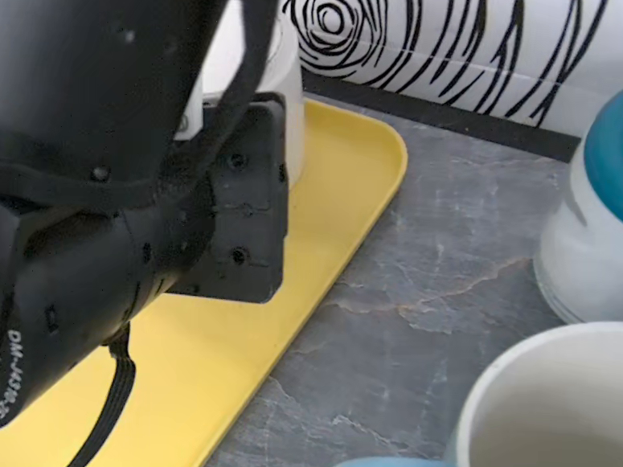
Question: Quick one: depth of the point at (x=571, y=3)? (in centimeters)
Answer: 35 centimeters

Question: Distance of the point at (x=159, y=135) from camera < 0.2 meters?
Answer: yes

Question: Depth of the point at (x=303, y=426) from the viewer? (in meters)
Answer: 0.27 meters

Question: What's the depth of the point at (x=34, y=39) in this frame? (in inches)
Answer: 3 inches

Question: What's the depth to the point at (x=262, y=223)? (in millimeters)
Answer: 189 millimeters

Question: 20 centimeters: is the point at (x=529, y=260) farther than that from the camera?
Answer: yes

